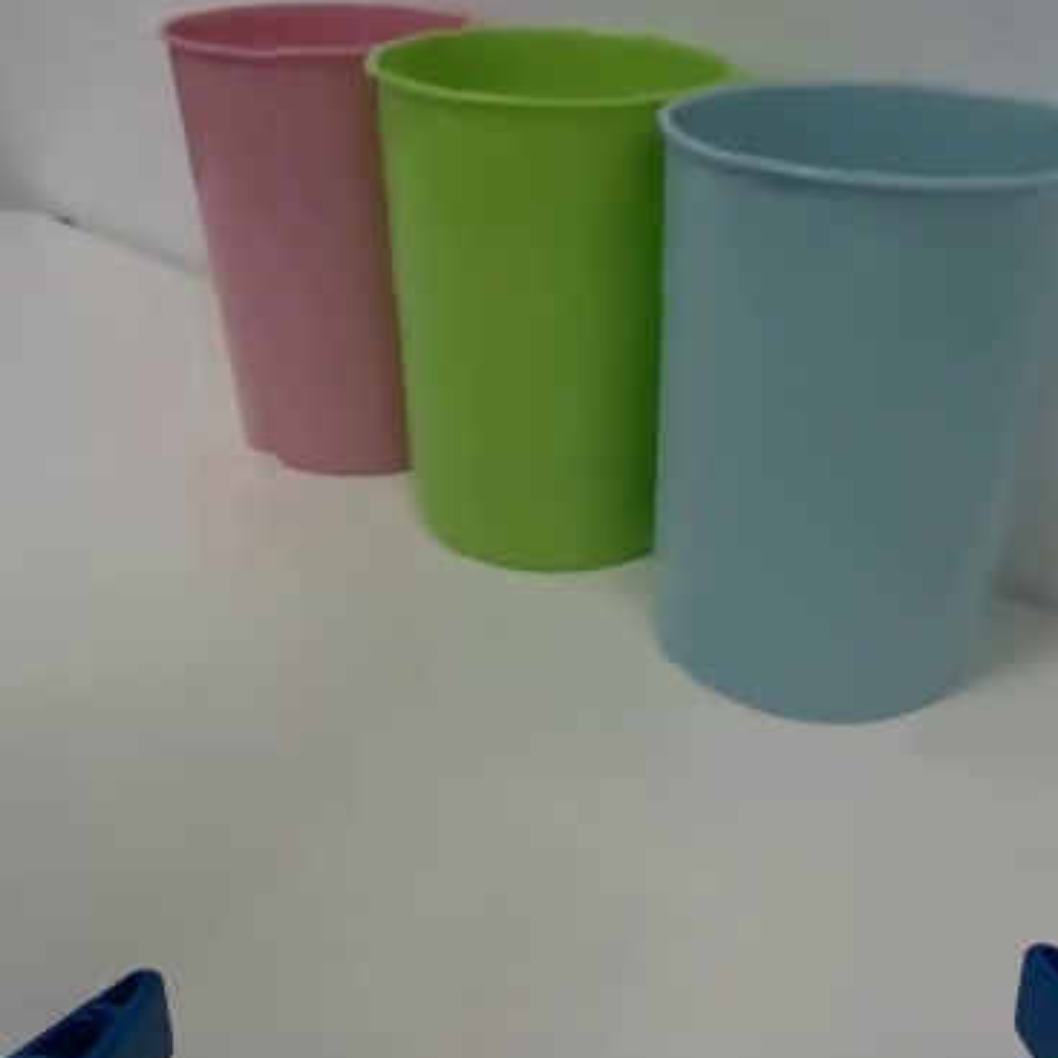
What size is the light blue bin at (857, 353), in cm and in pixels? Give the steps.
True size ≈ 26.2 cm
Edges: (878, 717), (885, 88)
Apparent size = √((885 − 878)² + (717 − 88)²) = 629 px
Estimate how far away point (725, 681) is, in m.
0.49
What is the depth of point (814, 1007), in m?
0.37
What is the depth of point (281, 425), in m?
0.64
